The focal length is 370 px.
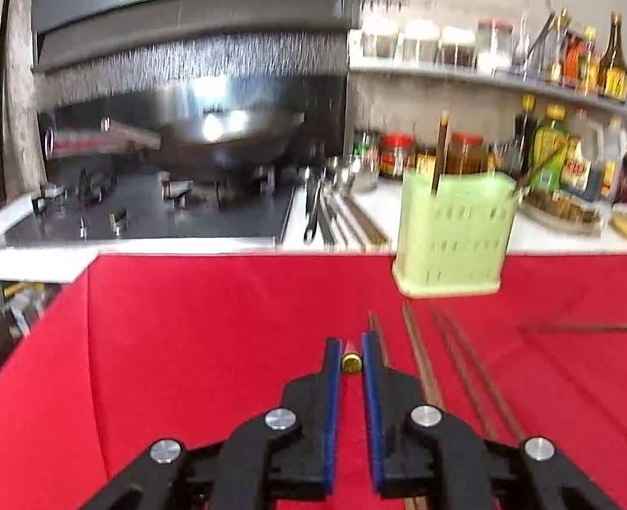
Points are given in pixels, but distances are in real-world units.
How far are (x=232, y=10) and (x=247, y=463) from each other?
90.6 centimetres

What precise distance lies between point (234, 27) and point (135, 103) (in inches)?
13.11

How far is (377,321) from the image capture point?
0.39 meters

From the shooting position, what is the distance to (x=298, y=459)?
6.9 centimetres

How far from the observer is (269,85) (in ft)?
2.70

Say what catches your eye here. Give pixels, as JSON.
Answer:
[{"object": "brown gold-capped chopstick", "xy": [350, 363]}]

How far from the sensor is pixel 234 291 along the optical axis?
1.465 feet

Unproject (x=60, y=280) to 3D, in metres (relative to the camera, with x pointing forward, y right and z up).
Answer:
(0.552, -0.463, -0.045)

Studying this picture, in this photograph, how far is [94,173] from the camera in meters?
0.82

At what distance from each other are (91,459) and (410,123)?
2.982ft

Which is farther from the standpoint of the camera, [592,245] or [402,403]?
[592,245]

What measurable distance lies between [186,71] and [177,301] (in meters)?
0.66

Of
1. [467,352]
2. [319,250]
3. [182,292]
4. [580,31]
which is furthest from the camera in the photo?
[580,31]

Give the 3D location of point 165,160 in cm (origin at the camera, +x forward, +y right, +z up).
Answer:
(56.9, -25.2, 15.7)

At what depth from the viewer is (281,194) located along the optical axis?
0.75 meters

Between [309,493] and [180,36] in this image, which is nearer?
[309,493]

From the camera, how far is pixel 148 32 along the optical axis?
0.72 meters

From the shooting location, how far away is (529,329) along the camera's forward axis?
36.5 cm
